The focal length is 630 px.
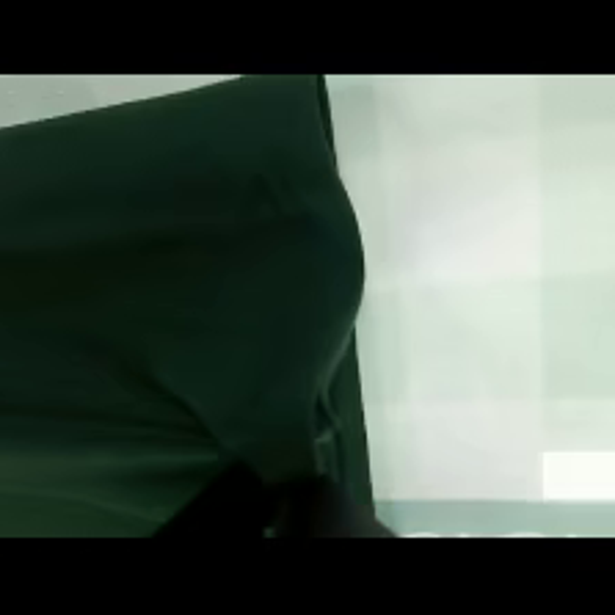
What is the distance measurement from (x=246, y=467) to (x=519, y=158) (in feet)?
0.378

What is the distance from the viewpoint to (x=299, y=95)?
0.617ft

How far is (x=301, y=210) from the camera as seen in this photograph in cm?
19.9

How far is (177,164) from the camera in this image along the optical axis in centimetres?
20.0

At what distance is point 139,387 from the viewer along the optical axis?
0.228 meters

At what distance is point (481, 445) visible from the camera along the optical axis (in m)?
0.228

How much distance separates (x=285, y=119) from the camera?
19.1cm

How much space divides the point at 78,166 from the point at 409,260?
111mm

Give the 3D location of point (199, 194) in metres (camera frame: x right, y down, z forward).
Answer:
(-0.034, -0.036, 0.203)

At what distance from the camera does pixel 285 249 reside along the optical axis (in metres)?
0.204

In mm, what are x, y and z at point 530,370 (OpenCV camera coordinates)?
(73, 21, 213)

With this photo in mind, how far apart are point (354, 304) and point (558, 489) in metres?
0.102

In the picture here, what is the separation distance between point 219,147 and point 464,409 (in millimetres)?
121

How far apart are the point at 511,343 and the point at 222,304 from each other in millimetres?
96

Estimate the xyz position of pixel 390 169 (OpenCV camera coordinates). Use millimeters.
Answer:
(24, -41, 191)

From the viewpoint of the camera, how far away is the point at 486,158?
0.611ft

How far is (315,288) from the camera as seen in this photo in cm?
20.7

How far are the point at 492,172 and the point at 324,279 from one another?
59 millimetres
